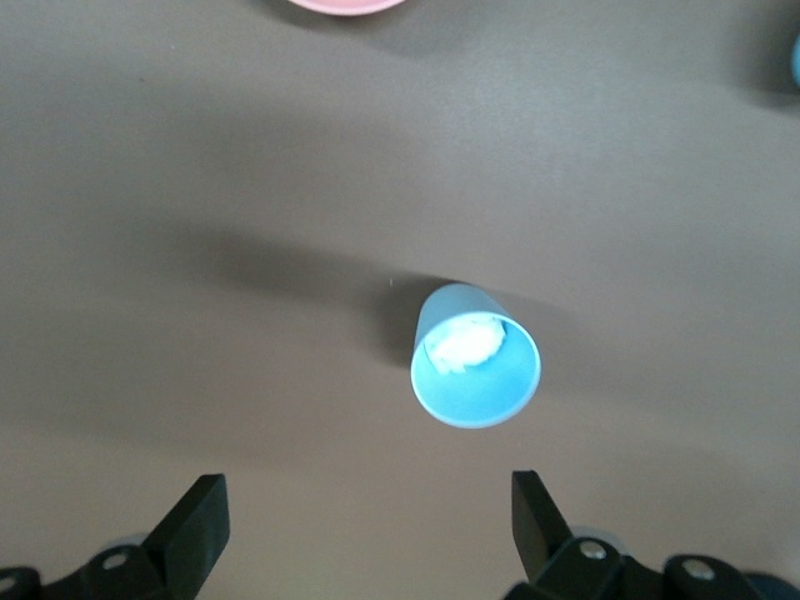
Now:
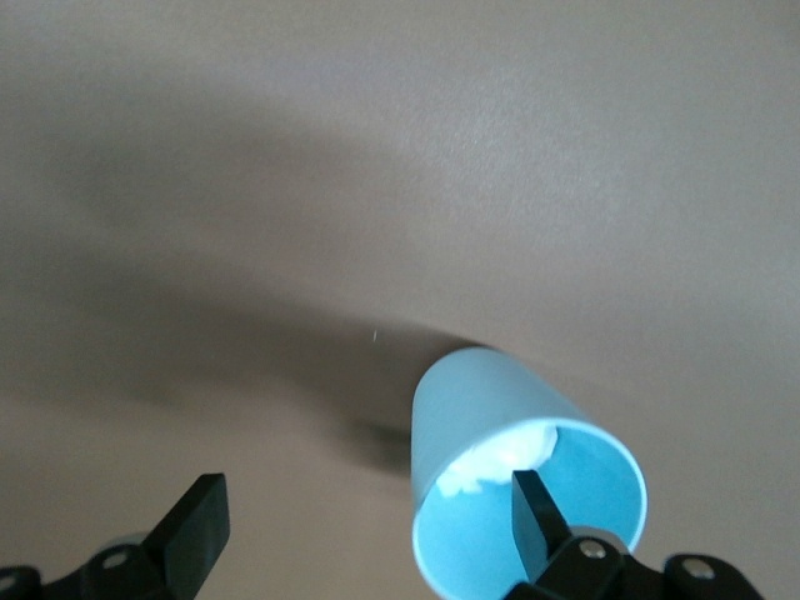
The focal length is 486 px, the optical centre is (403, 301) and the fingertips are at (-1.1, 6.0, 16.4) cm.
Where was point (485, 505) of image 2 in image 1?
[468, 380]
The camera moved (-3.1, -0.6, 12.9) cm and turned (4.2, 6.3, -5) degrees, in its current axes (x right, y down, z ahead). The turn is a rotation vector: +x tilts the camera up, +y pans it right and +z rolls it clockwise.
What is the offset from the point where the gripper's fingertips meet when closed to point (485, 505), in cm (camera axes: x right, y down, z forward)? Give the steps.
Same point in image 1: (468, 380)
Lens distortion: small
With the camera's turn undone = (468, 380) rotated by (-4.2, -6.3, 5) degrees = (406, 419)
Shift in y = 419 − 505 = -86 px
Pixels from centre = 419 − 301 = 118 px
Depth = (focal length × move down − pixels from centre × move ahead) ÷ shift = (486 × (-0.6) − 118 × 12.9) ÷ (-86) = (-291.6 − 1522.2) ÷ (-86) = -1813.8 ÷ (-86) = 21.1 cm
Right of the camera = (x − centre x) × depth ÷ focal length = (485 − 403) × 21.1 ÷ 486 = 3.6 cm
Down from the camera = (y − centre y) × depth ÷ focal length = (505 − 301) × 21.1 ÷ 486 = 8.9 cm
From the fingertips = (right, down, depth) − fingertips = (3.6, 8.9, 21.1) − (-1.1, 6.0, 16.4) = (4.7, 2.9, 4.7) cm
If I closed now, would that point be between the fingertips? no
